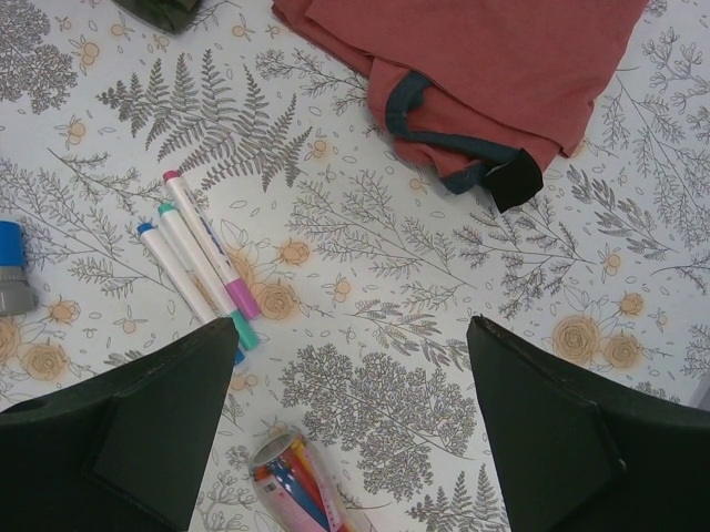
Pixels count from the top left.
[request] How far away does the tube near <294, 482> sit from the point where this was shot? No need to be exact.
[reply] 0.28 metres
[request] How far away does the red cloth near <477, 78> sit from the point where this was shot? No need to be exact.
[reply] 0.32 metres
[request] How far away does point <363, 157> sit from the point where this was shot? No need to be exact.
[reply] 0.33 metres
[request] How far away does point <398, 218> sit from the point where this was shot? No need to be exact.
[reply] 0.34 metres
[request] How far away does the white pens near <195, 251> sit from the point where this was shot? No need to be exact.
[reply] 0.31 metres
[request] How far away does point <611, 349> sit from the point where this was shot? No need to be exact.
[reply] 0.35 metres
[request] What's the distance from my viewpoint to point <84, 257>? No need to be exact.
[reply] 0.32 metres
